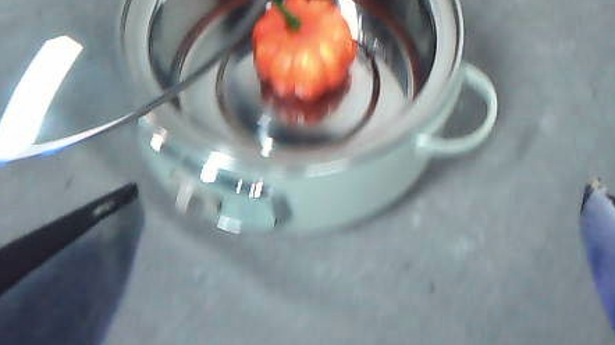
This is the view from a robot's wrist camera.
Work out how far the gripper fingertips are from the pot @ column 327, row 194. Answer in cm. That's about 28 cm.
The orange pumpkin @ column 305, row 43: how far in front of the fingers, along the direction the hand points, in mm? Close to 316 mm.
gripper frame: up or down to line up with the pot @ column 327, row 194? In the end effector's frame, pointing straight at the pot @ column 327, row 194 requires the gripper to move down.
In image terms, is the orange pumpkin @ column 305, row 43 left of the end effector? Yes
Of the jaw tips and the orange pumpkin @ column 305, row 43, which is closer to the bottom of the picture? The jaw tips are nearer the bottom of the picture than the orange pumpkin @ column 305, row 43.
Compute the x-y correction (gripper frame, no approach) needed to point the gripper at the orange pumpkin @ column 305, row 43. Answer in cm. It's 4 cm to the left and 7 cm down.
